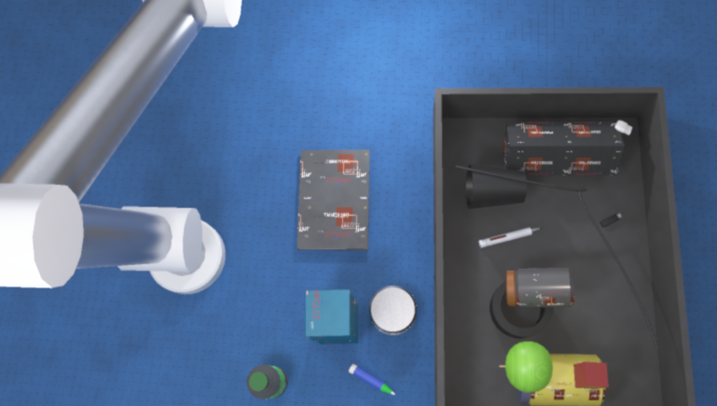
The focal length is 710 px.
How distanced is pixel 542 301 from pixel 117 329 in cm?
76.5

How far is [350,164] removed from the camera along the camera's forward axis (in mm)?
1349

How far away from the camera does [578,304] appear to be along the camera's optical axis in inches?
49.84

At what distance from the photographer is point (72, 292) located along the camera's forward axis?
133.9cm

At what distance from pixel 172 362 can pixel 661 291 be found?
872mm

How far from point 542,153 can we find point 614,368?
1.296 feet

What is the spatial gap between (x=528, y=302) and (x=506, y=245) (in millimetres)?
155

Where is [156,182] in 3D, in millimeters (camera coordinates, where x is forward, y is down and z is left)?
(1383, -40, 393)

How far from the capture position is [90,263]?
2.891 ft

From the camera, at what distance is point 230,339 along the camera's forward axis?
1.296m

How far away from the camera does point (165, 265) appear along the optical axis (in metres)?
1.141

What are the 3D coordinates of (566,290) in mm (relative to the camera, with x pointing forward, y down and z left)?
(1150, 142, -338)

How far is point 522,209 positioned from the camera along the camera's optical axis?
1.317m

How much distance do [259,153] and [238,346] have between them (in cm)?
36.9

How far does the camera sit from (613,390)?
48.23 inches

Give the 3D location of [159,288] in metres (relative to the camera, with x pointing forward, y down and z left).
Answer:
(1.329, 0.160, 0.370)

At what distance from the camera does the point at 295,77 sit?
1.420 meters

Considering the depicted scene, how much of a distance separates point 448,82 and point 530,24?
0.684 ft
